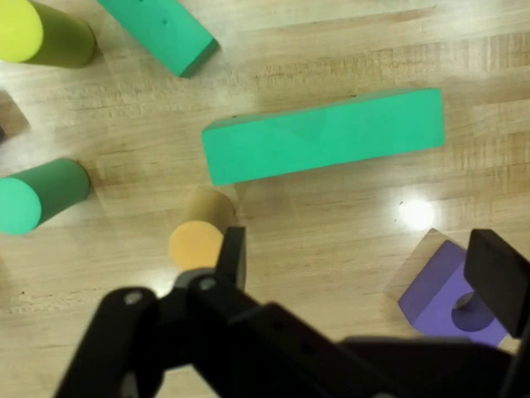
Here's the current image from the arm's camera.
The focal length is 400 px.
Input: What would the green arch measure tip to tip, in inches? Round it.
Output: 6 inches
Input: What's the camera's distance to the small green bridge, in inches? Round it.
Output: 11 inches
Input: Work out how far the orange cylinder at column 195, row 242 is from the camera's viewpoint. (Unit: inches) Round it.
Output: 10 inches
